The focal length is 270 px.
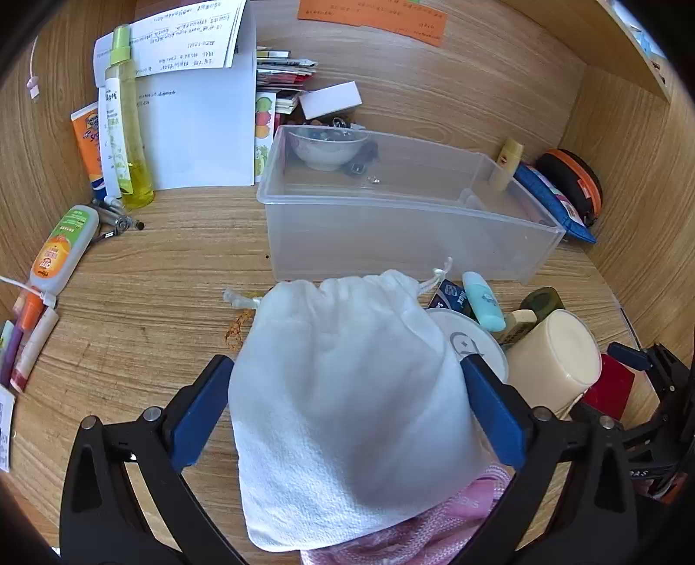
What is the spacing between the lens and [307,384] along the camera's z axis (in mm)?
87

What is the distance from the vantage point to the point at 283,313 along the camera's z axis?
11.0 centimetres

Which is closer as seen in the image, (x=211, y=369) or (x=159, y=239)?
(x=211, y=369)

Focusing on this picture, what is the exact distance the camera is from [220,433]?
113 millimetres

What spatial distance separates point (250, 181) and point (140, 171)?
0.450 ft

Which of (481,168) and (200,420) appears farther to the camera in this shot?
(481,168)

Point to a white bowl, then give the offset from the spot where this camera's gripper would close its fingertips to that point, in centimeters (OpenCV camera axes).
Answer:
(326,150), offset (-2.3, -17.7, 13.6)

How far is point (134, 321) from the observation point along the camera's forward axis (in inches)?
5.68

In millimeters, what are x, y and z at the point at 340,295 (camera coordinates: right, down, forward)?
(-3, 7, 121)

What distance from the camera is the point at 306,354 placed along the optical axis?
0.097 metres

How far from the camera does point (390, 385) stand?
0.303ft

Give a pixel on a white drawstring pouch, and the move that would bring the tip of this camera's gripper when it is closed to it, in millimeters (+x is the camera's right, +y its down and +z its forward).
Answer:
[348,391], offset (1, 4, -42)

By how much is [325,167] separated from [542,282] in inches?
11.30

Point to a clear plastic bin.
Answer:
(404, 217)

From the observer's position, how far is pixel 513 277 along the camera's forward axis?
0.758 ft

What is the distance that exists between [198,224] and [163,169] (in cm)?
11.1

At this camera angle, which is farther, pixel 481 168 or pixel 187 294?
pixel 481 168

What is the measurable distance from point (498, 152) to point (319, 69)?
342 millimetres

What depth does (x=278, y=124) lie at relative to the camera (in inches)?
9.81

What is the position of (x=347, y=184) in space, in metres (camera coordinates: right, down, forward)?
(0.000, -0.114, 0.304)
